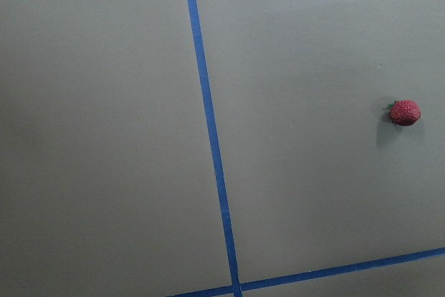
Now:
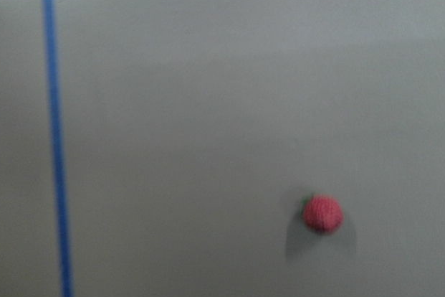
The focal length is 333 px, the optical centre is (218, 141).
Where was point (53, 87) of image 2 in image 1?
[198, 35]
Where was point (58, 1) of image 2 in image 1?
out of view
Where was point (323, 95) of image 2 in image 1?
[399, 27]
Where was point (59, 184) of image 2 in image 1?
[209, 108]
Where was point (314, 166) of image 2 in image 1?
[395, 80]
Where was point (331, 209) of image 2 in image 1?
[414, 106]
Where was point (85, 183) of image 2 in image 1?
[229, 106]
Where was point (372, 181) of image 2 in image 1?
[435, 87]
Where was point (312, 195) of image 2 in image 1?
[395, 101]
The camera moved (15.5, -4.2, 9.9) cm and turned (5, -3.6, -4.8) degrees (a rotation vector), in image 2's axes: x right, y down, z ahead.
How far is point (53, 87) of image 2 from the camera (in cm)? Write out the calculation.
Same point in image 1: (198, 35)
Lens distortion: small
With the camera's turn undone = (198, 35) rotated by (-5, 3.6, 4.8) degrees = (227, 66)
Parallax in x = 227 - 53 = 174 px
Pixels from centre = 227 - 218 = 9 px
Depth = (focal length * move right - pixels from centre * move ahead) / parallax = (333 * 15.5 - 9 * 9.9) / 174 = (5161.5 - 89.1) / 174 = 5072.4 / 174 = 29.2 cm
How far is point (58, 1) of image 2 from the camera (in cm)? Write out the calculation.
Same point in image 1: out of view, so can't triangulate
Depth by eye: about 29.3 cm
